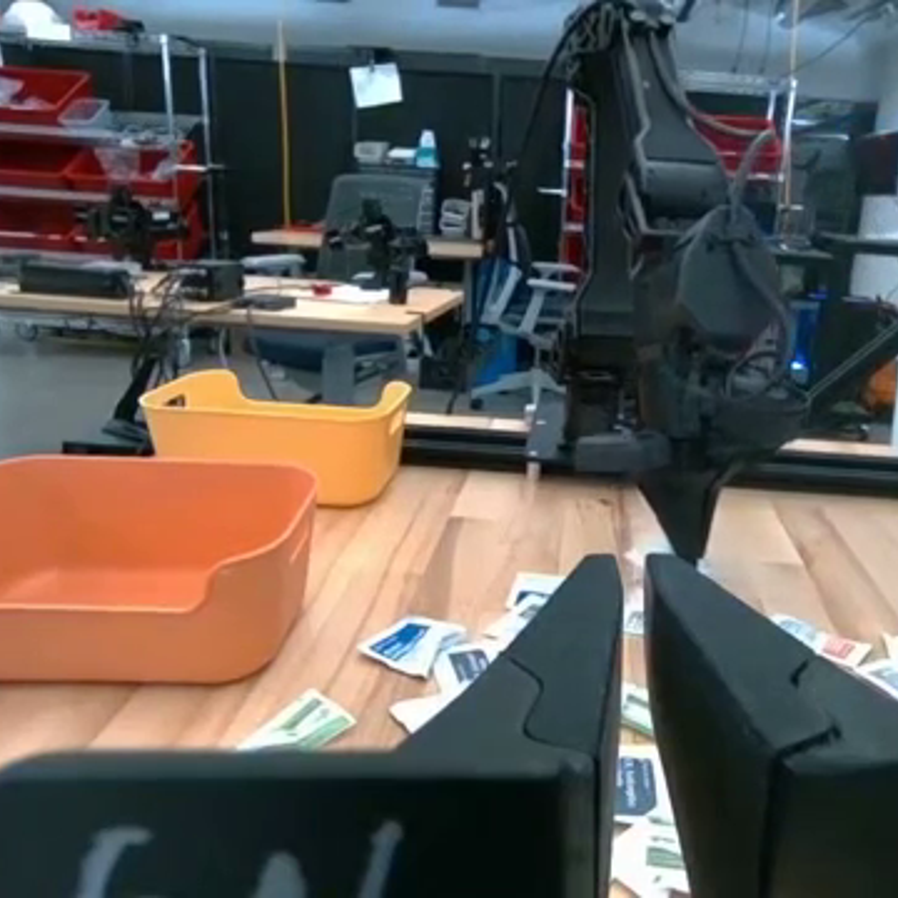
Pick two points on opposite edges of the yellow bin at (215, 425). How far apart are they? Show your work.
True size ≈ 19.2 cm
Opposite edges: (151, 429), (400, 446)
Size in pixels = √((400 − 151)² + (446 − 429)²) = 250 px
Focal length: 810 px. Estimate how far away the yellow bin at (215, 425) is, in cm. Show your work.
Depth = focal length × true size / size in pixels = 810 × 19.2 / 250 = 62.2 cm
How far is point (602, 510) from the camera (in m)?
0.691
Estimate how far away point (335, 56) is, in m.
4.502
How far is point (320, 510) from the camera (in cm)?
65.0
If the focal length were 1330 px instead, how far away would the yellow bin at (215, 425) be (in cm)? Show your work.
Depth = focal length × true size / size in pixels = 1330 × 19.2 / 250 = 102.1 cm
